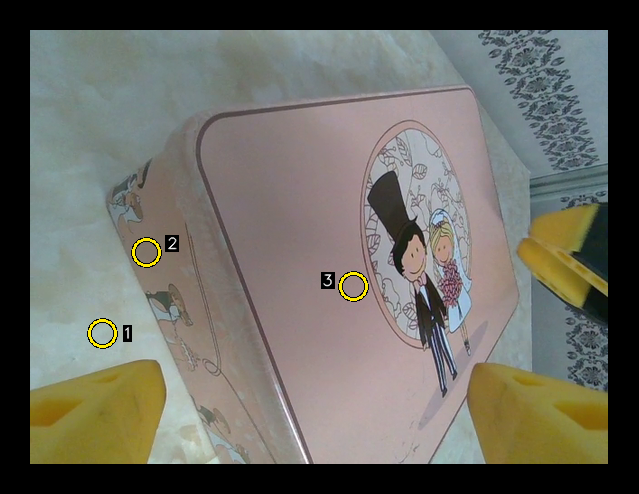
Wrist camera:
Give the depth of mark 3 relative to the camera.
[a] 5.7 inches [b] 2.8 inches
[a]
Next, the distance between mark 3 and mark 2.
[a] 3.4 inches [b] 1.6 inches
[a]
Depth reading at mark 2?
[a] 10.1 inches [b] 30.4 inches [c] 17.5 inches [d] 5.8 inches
[d]
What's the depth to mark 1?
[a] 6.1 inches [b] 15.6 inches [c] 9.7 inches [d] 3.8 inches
[a]
